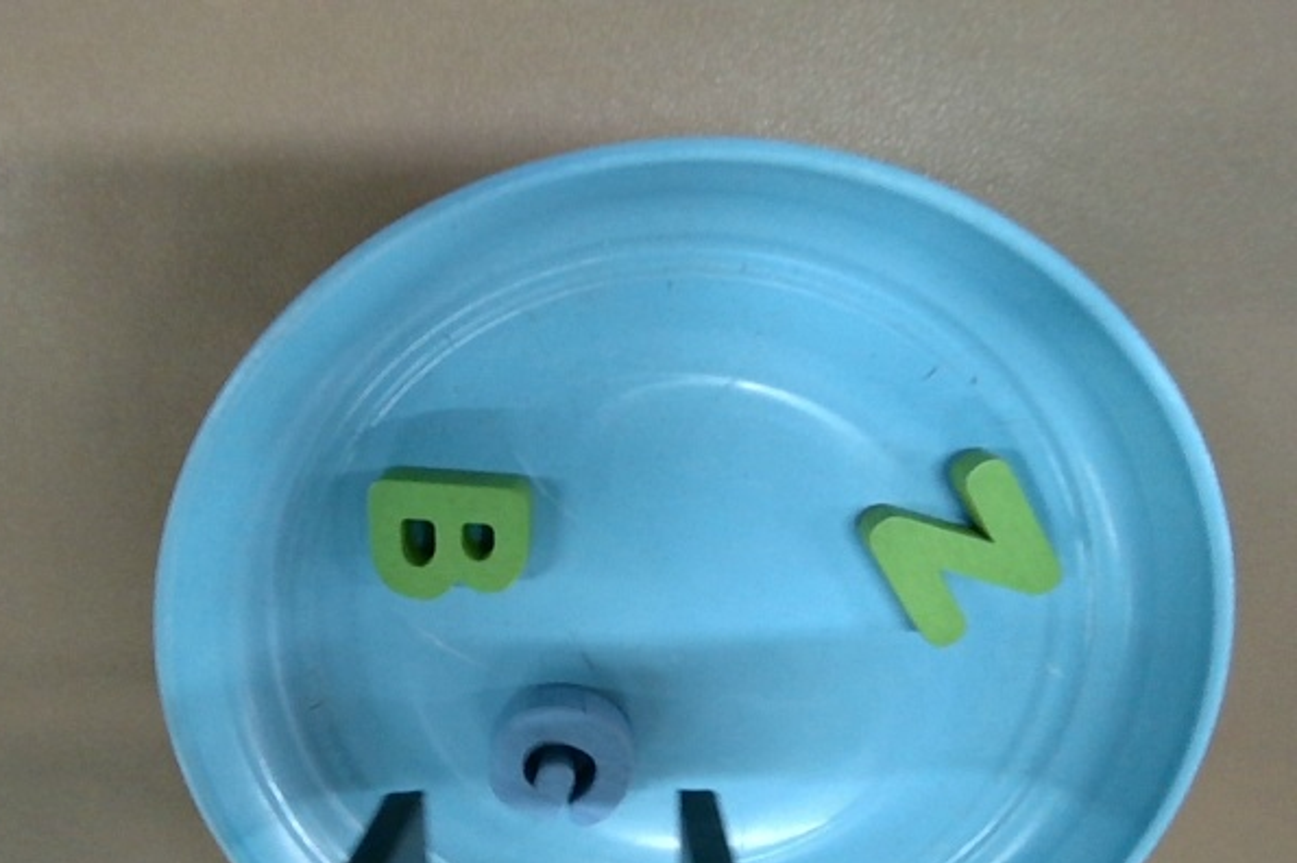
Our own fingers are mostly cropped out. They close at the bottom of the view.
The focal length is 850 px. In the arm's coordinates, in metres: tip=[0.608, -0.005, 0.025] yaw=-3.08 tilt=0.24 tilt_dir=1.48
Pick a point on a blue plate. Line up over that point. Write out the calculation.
Blue plate: pixel (726, 347)
Spot straight below the gripper: (555, 780)
Offset right in the picture ≈ 0.033 m
Offset up in the picture ≈ 0.090 m
Picture right, in the arm's axes = (cos(yaw), sin(yaw)) = (cos(-3.08), sin(-3.08)) = (-0.998, -0.062)
Picture up, in the arm's axes = (-sin(yaw), cos(yaw)) = (0.062, -0.998)
Move = offset right × picture right + offset up × picture up = 0.033 × (-0.998, -0.062) + 0.090 × (0.062, -0.998) = (-0.027, -0.092) m
Goal = tip + move = (0.608, -0.005) + (-0.027, -0.092) = (0.581, -0.097) m
Distance to move = √((-0.027)² + (-0.092)²) = 0.096 m
Lined up before the move (within 0.02 m)? 0.096 ≥ 0.02, so no
